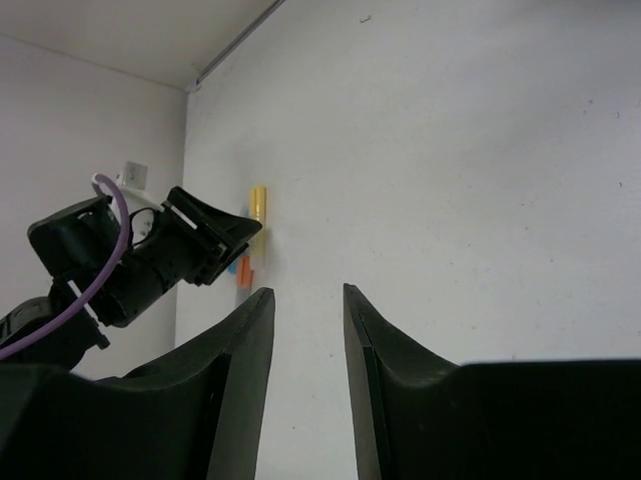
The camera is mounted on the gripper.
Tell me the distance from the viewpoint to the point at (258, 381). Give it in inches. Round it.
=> about 4 in
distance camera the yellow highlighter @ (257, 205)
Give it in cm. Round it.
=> about 54 cm
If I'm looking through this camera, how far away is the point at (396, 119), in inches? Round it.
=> about 15 in
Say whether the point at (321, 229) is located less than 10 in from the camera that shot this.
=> no
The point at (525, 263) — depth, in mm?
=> about 276 mm
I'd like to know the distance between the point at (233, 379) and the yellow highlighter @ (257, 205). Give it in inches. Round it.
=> about 19 in
